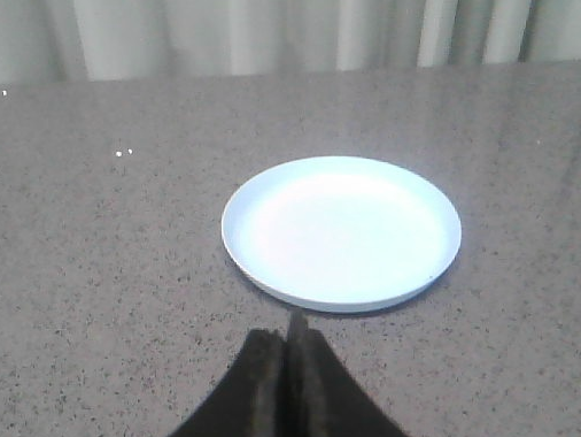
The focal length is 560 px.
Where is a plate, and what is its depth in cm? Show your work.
Position in the image: (334, 235)
Edges: (222, 234), (461, 234)
Size in pixels = 461 - 222 = 239 px
True size ≈ 18.0 cm
Distance = focal length × true size / size in pixels = 560 × 18.0 / 239 = 42.2 cm
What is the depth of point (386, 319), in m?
0.38
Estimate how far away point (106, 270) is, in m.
0.43
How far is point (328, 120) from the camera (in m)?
0.61
